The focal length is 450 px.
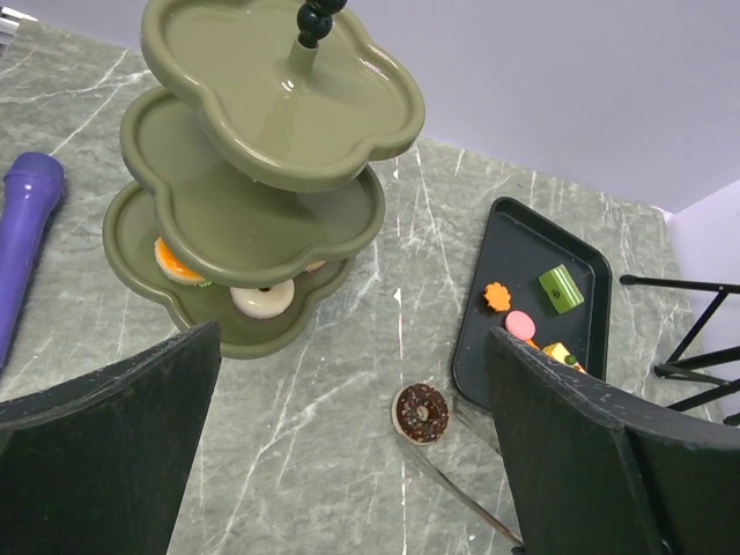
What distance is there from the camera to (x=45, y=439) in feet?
0.228

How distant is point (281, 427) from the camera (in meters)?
0.478

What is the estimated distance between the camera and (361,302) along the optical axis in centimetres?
57.1

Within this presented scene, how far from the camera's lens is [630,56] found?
604 millimetres

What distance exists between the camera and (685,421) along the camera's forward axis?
73mm

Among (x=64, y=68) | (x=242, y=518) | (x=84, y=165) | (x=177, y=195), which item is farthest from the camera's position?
(x=64, y=68)

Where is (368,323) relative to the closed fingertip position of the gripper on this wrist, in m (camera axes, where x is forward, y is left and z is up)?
(0.415, -0.006, -0.035)

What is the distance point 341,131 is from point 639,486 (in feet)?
0.983

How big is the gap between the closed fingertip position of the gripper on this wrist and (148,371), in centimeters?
6.5

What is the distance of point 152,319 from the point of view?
46.9 centimetres

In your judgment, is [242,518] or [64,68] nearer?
[242,518]

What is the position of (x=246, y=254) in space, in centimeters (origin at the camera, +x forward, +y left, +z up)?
(37.4, 10.1, 2.1)

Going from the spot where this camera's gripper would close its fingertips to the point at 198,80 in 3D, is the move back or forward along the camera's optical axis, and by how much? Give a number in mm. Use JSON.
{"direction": "forward", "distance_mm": 131}

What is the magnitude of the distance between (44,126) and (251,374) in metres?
0.365

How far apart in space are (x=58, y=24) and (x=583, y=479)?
733 mm

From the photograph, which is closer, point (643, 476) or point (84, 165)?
point (643, 476)

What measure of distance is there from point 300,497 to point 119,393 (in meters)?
0.419

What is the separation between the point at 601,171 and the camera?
0.817 metres

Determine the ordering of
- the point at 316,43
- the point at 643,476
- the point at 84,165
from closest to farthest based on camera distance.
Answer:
the point at 643,476, the point at 316,43, the point at 84,165

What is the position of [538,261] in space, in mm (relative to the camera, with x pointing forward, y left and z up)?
(720, -270, 30)

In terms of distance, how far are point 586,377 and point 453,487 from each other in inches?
18.67

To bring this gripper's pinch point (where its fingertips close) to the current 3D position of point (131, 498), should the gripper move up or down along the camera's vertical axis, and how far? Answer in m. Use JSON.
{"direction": "down", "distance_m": 0.029}

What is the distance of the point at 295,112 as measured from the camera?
0.315m

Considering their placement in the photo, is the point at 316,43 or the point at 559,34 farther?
the point at 559,34

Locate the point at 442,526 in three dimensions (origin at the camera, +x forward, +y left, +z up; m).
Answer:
(0.501, -0.082, -0.275)

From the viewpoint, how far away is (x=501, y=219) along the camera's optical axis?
2.380ft

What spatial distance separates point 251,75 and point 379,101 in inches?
3.93
